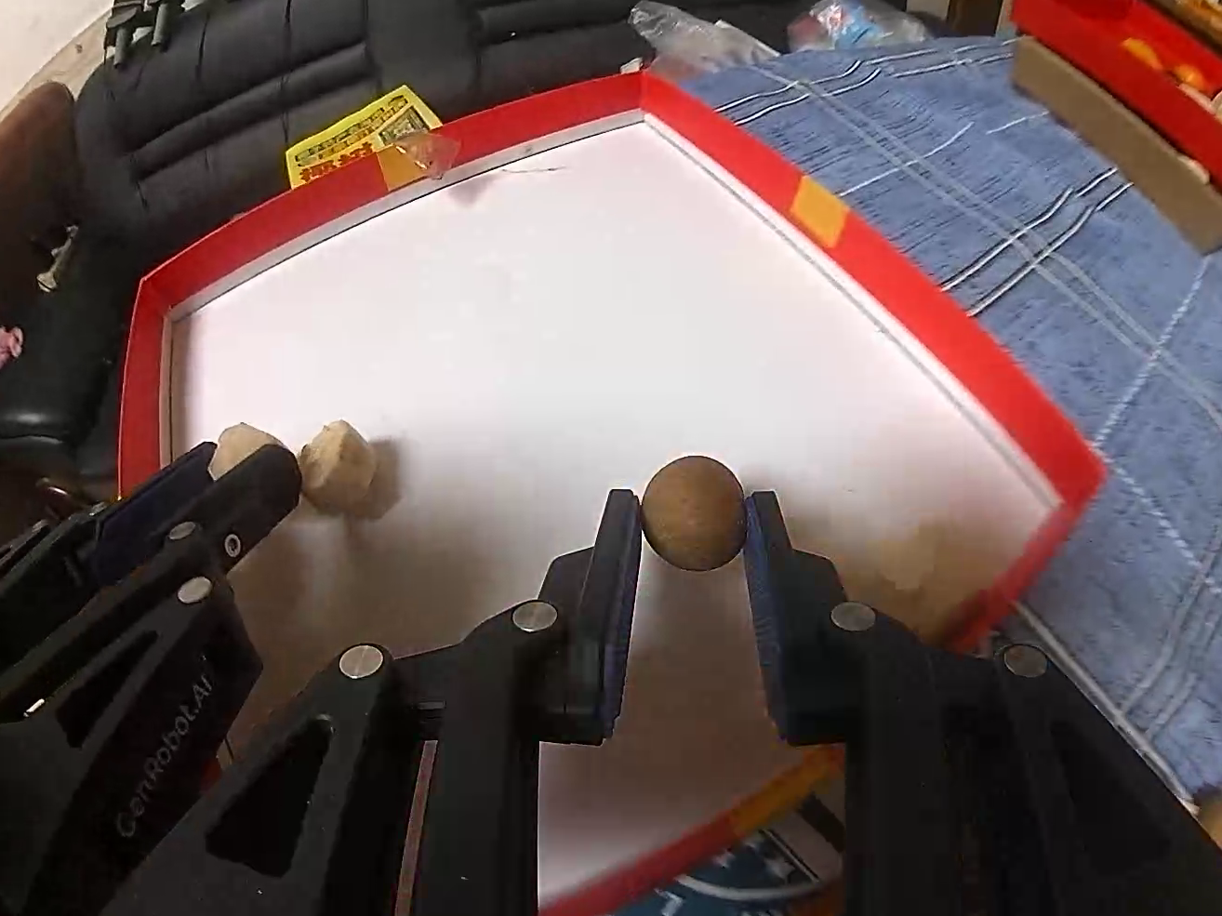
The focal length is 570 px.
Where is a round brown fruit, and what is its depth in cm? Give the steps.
Position in the image: (693, 511)
Edges: (693, 456), (693, 572)
Size in the image = 572 - 456 = 116 px
Real size ≈ 2.4 cm
Depth = focal length * real size / size in the image = 570 * 2.4 / 116 = 11.8 cm
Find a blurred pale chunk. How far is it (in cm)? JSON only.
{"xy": [909, 554], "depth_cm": 14.6}
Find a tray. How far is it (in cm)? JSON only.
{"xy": [899, 270], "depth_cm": 18.2}
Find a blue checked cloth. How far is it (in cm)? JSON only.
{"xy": [1161, 345], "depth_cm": 19.5}
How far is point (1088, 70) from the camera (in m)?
0.288
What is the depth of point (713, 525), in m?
0.111
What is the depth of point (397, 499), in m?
0.148
